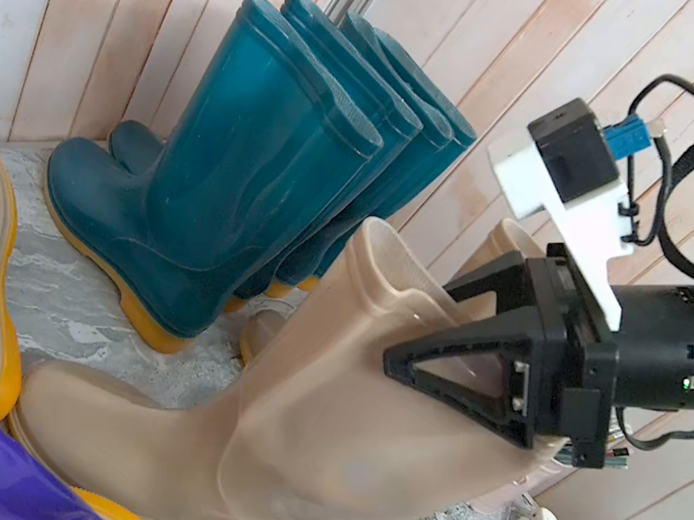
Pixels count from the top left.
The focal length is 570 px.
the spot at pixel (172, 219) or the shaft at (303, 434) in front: the shaft at (303, 434)
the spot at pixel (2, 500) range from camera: 196 mm
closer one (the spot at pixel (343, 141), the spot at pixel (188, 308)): the spot at pixel (343, 141)
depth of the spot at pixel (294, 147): 424 mm
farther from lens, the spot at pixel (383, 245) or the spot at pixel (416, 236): the spot at pixel (416, 236)
